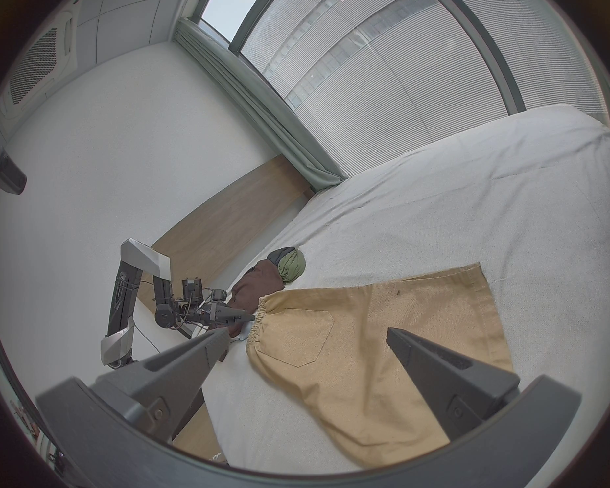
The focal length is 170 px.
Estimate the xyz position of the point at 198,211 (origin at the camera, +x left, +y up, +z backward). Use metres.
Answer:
(0.663, 0.202, -0.945)

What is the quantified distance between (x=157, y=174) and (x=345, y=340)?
1312 mm

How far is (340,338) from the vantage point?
0.265m

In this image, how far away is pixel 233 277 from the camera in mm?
1025

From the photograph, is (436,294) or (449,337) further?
(436,294)

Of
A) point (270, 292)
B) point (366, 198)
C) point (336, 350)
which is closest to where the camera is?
point (336, 350)

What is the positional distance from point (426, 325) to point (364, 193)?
0.677 metres

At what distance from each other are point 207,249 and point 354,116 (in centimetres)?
132.2

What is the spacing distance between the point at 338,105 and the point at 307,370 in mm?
1441

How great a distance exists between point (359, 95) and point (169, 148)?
1.333 m

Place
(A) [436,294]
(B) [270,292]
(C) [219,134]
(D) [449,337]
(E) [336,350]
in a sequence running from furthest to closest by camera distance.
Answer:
(C) [219,134], (B) [270,292], (E) [336,350], (A) [436,294], (D) [449,337]

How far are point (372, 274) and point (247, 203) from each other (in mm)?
1027

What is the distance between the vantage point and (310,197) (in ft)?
5.039

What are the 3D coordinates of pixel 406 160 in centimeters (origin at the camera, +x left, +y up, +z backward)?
(-54.4, 45.0, -77.1)

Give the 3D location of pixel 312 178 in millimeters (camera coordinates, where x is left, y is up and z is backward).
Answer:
(-57, 528, -1331)

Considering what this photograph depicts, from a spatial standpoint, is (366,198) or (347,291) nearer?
(347,291)

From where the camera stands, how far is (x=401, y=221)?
417 mm

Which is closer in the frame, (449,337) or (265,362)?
(449,337)

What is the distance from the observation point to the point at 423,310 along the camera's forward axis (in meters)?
0.203

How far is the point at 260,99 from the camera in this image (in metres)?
1.059

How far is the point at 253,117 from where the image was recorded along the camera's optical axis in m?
1.154

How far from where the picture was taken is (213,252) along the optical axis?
3.143 ft

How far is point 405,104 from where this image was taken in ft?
2.543
